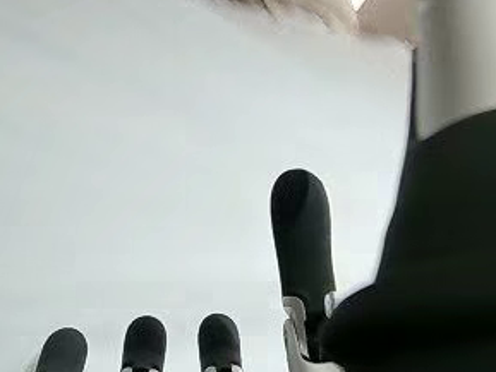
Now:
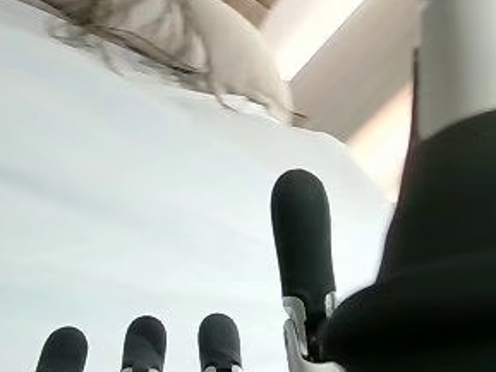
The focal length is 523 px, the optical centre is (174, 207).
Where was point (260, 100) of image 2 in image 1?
[317, 10]
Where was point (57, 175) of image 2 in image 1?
[68, 59]
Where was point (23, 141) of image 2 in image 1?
[34, 29]
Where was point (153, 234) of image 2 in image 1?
[164, 110]
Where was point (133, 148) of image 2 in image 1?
[148, 38]
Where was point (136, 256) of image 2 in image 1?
[144, 127]
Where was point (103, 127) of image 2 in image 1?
[118, 19]
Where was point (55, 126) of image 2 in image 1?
[67, 17]
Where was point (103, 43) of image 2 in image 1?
out of view
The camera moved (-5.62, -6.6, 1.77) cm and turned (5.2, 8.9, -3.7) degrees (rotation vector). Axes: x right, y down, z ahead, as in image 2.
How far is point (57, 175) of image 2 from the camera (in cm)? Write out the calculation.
Same point in image 1: (68, 59)
Lens distortion: small
Corrected for the turn = (68, 59) rotated by (-5.2, -8.9, 3.7) degrees = (-8, 95)
Parallax in y = 95 - 175 = -80 px
Pixels from centre = 95 - 207 = -112 px
Depth = (focal length * move down - pixels from centre * move ahead) / parallax = (523 * (-6.6) - (-112) * 1.77) / (-80) = (-3451.8 - (-198.24)) / (-80) = -3253.56 / (-80) = 40.7 cm
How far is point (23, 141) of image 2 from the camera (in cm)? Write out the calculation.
Same point in image 1: (34, 29)
Lens distortion: small
Corrected for the turn = (34, 29) rotated by (-5.2, -8.9, 3.7) degrees = (-41, 61)
Parallax in y = 61 - 141 = -80 px
Pixels from centre = 61 - 207 = -146 px
Depth = (focal length * move down - pixels from centre * move ahead) / parallax = (523 * (-6.6) - (-146) * 1.77) / (-80) = (-3451.8 - (-258.42)) / (-80) = -3193.38 / (-80) = 39.9 cm
